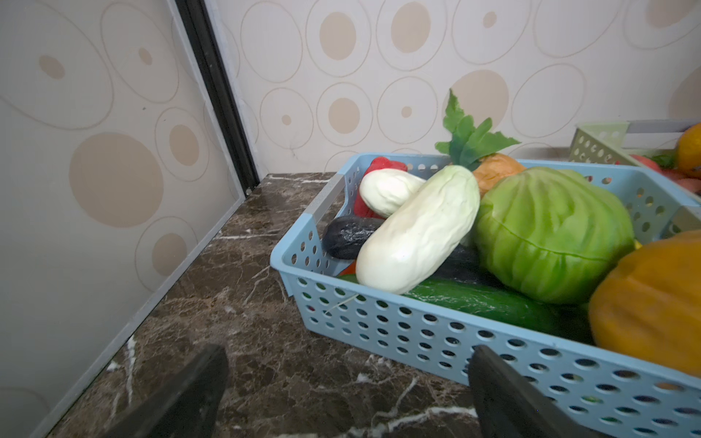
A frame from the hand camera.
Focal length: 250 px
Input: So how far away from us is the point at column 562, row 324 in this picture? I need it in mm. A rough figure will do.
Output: 168
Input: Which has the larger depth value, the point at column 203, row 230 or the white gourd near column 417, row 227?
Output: point at column 203, row 230
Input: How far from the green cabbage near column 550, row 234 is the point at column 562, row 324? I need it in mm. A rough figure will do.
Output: 66
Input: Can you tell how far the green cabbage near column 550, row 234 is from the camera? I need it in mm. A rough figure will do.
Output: 149
